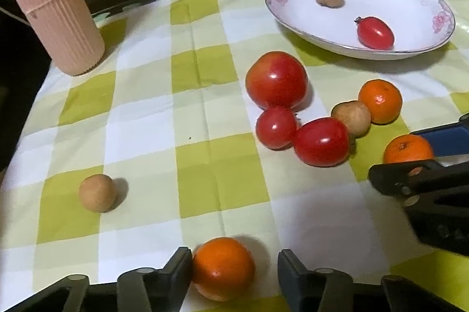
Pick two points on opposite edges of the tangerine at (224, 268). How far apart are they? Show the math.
Actual size ≈ 3.2 cm
Opposite edges: (224, 237), (224, 302)
Size in pixels = 302 - 237 = 65 px
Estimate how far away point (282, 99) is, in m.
0.204
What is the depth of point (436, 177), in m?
0.114
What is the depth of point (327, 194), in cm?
18.7
